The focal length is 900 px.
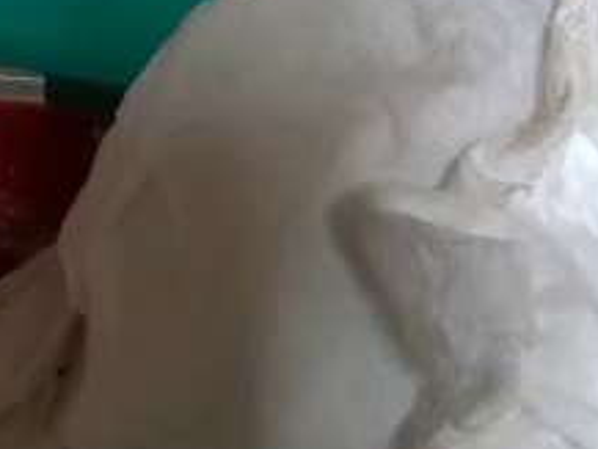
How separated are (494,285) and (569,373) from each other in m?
0.01

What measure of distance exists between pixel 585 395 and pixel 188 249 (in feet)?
0.15

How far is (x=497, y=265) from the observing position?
0.327 ft

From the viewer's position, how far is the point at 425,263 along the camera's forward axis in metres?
0.10

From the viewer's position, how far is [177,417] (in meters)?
0.10

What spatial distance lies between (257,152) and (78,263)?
23 millimetres

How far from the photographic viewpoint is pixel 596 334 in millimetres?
104

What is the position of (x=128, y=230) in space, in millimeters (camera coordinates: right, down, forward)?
(-18, 1, 95)

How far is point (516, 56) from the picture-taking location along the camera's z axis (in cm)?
10.3

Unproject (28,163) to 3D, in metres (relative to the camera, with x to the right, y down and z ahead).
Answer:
(-0.032, -0.007, 0.103)

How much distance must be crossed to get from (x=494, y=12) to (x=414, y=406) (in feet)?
0.15

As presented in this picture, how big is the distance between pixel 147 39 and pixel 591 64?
0.06 m

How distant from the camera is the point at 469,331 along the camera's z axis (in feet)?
0.33

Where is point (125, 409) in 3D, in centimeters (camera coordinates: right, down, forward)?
(-1.9, 2.0, 9.6)

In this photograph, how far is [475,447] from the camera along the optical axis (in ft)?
0.33

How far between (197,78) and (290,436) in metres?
0.04

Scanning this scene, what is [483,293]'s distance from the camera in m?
0.10

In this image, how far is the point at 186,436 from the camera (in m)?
0.10
